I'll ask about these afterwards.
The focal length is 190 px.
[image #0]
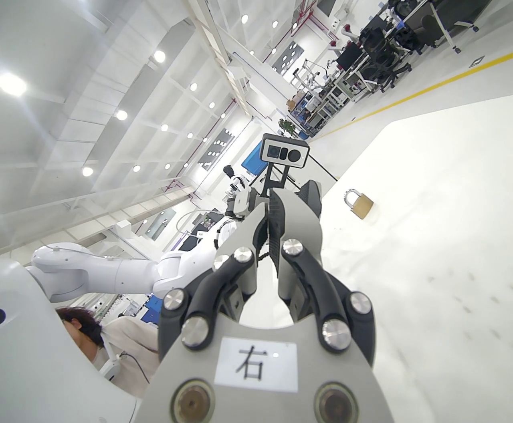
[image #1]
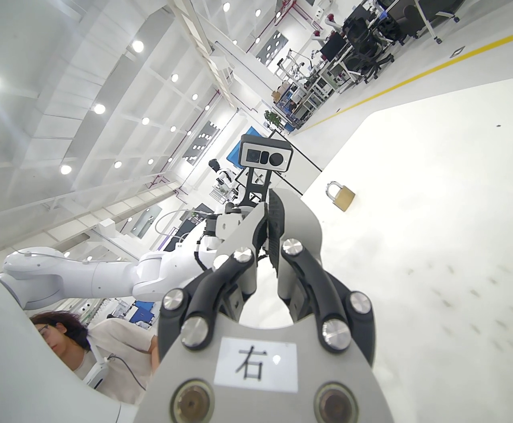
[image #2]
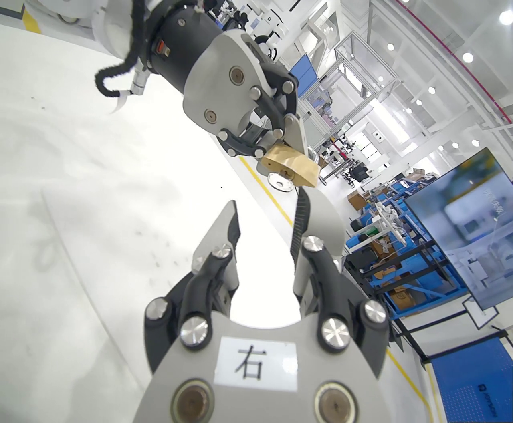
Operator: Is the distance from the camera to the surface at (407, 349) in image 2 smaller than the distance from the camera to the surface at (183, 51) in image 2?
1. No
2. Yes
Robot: 1.
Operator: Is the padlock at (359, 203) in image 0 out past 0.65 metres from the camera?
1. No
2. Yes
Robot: 1.
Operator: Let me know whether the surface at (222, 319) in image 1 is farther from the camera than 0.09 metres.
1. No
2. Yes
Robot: 1.
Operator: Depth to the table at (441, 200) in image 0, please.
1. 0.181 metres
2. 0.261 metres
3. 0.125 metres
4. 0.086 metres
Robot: 2.
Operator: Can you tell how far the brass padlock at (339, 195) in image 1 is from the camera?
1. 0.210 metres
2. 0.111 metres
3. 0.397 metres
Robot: 3.
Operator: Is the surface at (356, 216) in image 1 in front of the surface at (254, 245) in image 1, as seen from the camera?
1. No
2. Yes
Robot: 1.
